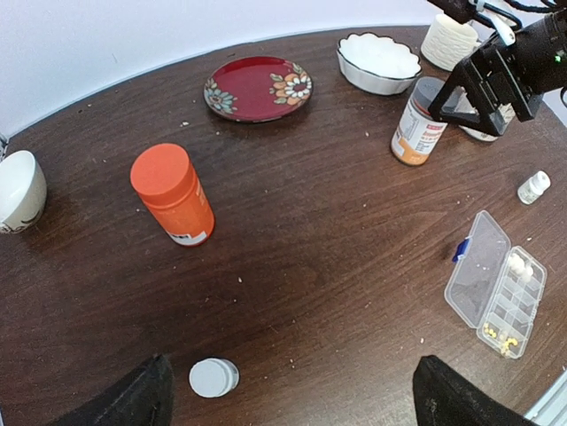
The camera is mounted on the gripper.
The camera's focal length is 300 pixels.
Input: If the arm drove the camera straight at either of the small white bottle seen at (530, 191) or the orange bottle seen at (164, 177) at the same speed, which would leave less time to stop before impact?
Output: The orange bottle
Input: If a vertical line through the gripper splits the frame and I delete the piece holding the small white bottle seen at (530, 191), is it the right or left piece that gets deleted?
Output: Right
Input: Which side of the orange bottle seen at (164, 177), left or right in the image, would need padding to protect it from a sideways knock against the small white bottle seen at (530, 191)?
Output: Right
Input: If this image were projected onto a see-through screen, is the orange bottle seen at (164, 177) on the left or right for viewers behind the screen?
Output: Right
